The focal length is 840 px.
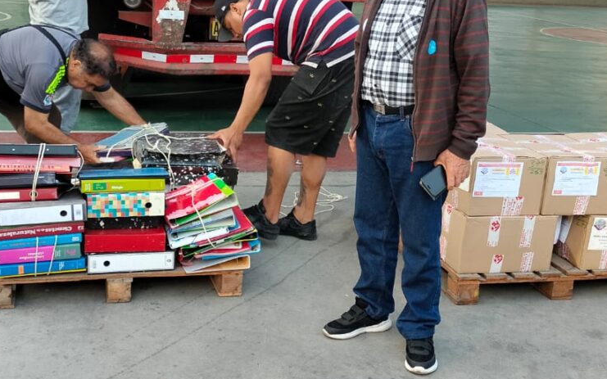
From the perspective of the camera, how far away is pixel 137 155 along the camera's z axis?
4.64 metres

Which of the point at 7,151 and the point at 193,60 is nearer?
the point at 7,151

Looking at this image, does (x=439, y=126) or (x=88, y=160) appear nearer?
(x=439, y=126)

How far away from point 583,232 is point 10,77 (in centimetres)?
330

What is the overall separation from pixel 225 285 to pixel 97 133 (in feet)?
11.2

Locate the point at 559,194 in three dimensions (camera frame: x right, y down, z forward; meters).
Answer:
(1.38, 0.03, 4.57)

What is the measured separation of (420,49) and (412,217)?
73 centimetres

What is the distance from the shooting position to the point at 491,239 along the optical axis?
452cm

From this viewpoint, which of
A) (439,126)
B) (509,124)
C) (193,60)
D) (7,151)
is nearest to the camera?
(439,126)

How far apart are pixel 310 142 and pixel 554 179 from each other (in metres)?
1.44

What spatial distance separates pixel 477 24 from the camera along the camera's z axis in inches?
130

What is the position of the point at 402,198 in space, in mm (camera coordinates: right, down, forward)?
(428, 39, 3655)

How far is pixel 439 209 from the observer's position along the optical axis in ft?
11.9

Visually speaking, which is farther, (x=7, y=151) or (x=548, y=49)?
(x=548, y=49)

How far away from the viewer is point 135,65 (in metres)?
7.29

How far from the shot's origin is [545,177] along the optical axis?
454 centimetres

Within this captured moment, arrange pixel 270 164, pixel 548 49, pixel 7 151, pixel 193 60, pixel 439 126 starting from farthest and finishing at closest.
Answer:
pixel 548 49 → pixel 193 60 → pixel 270 164 → pixel 7 151 → pixel 439 126

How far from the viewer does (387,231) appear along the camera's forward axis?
389 centimetres

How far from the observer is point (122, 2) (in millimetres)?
7582

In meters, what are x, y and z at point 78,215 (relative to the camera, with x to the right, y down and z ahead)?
(-1.12, 0.13, 4.16)

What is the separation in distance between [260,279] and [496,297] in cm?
130

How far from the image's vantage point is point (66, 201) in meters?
4.19

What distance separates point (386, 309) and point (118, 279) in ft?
4.43
